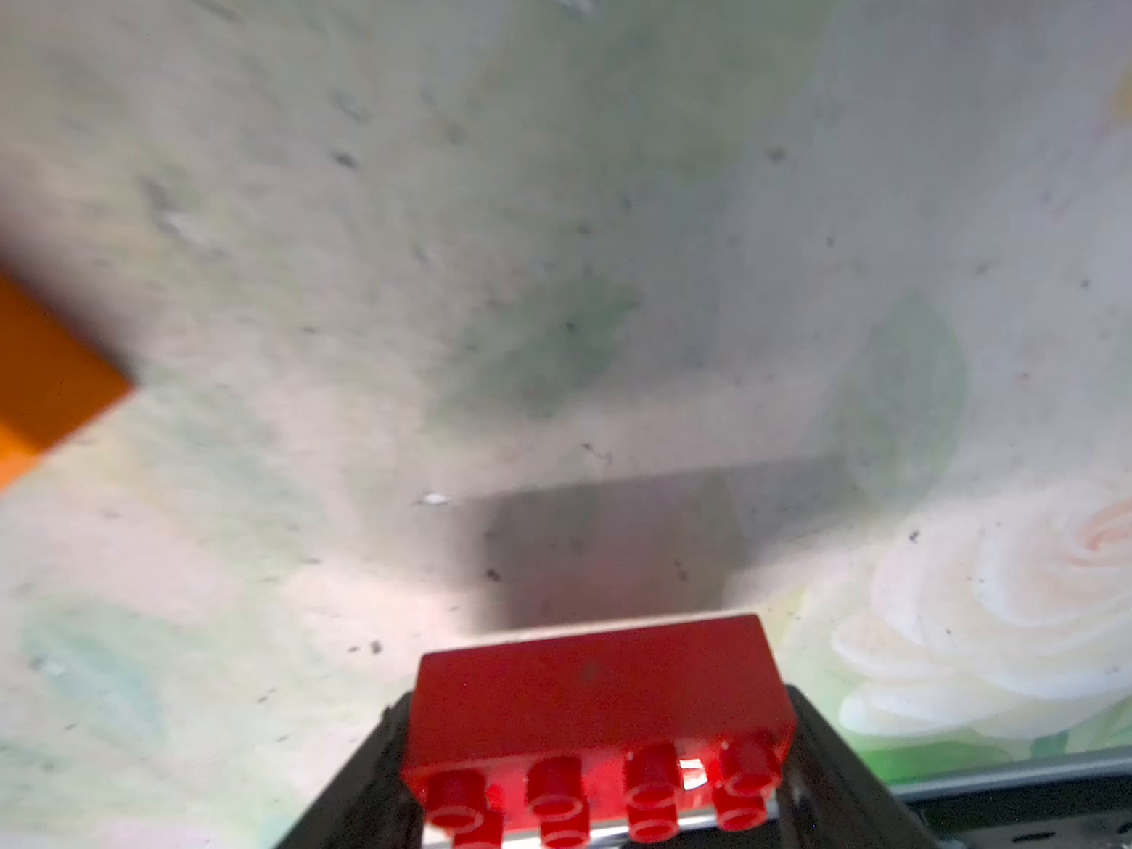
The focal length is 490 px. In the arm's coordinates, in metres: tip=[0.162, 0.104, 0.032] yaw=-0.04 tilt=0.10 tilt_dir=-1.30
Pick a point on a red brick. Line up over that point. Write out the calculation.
Red brick: pixel (593, 679)
Where the gripper would land: (591, 707)
Gap right in the picture ≈ -0.001 m
Gap up in the picture ≈ 0.018 m
Picture right, in the arm's axes = (cos(yaw), sin(yaw)) = (cos(-0.04), sin(-0.04)) = (0.999, -0.040)
Picture up, in the arm's axes = (-sin(yaw), cos(yaw)) = (0.040, 0.999)
Move = gap right × picture right + gap up × picture up = -0.001 × (0.999, -0.040) + 0.018 × (0.040, 0.999) = (0.000, 0.018) m
New position = tip + move = (0.162, 0.104) + (0.000, 0.018) = (0.162, 0.122) m
Distance to move = √(0.000² + 0.018²) = 0.018 m
Lined up already (within 0.02 m)? 0.018 < 0.02, so yes
